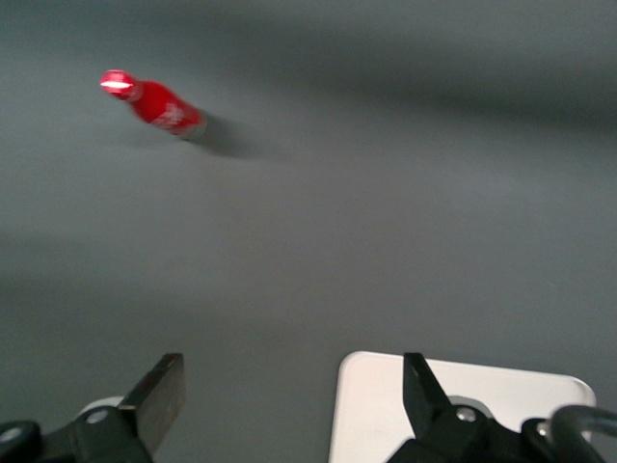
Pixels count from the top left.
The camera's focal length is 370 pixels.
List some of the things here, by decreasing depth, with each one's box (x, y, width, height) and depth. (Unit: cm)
1. white tray: [329, 352, 267, 111]; 57.1 cm
2. red bottle: [100, 69, 106, 71]; 42.3 cm

